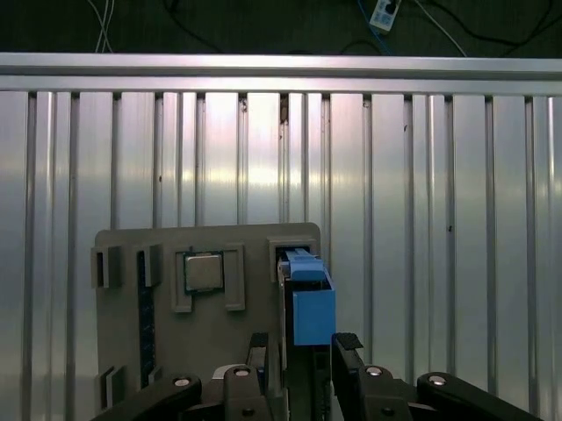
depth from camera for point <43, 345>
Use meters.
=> 0.322 meters
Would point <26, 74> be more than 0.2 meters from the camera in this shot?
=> Yes
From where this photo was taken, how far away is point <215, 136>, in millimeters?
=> 333 millimeters
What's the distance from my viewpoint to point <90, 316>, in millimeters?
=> 324 millimeters
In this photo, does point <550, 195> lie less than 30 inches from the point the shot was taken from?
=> Yes
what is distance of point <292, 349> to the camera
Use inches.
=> 6.8 inches
